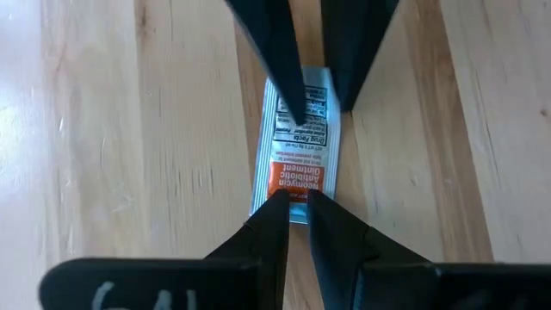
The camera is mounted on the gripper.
- Depth reading at point (x=134, y=28)? A rough figure will do.
- 0.10 meters
- Point (x=225, y=153) — depth? A rough figure will do.
- 0.10 meters
- Any idea how far point (x=537, y=21) is from point (x=225, y=153)? A rough figure will do.
- 0.12 meters
- distance camera point (x=89, y=56)
A rough figure will do.
- 0.10 meters
- Does point (x=537, y=21) fall at a range of less than 0.21 meters from the camera?
- Yes
- Compute the depth of point (x=417, y=172) in camera coordinates. A rough figure will do.
- 0.10 meters
- how far away is point (x=154, y=155) from the camera in this shot
A rough figure will do.
- 0.10 meters
